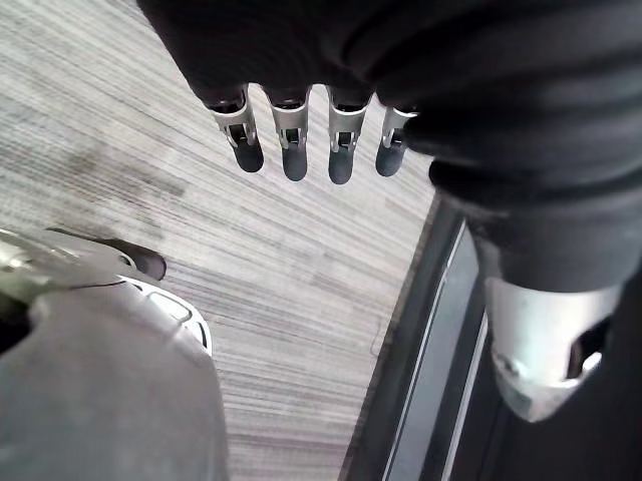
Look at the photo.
What's the range from the camera to the spot at pixel (x=440, y=334) in centimeters? A rough figure will do. Leave out the unit. -> 71
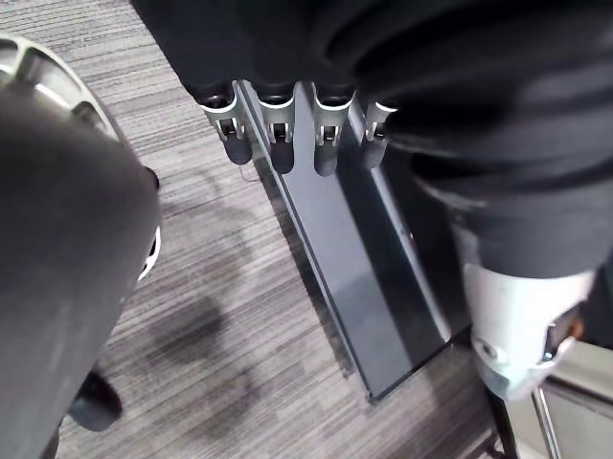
What's the range from the camera to the spot at pixel (x=345, y=359) in centimeters? A rough figure will do. Leave out the unit. -> 69
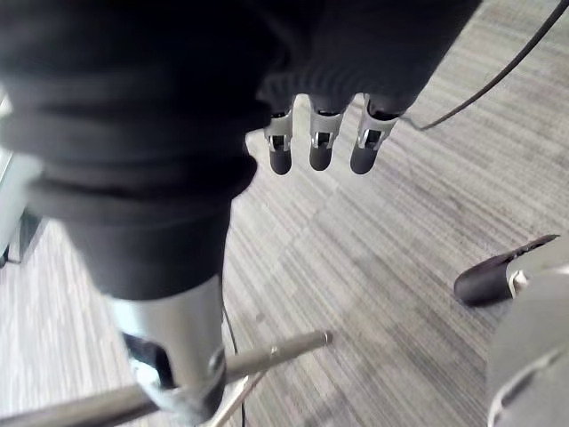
What's the range from the camera to the spot at pixel (x=282, y=192) in centimeters? A rough figure will do. Leave out the unit. -> 81
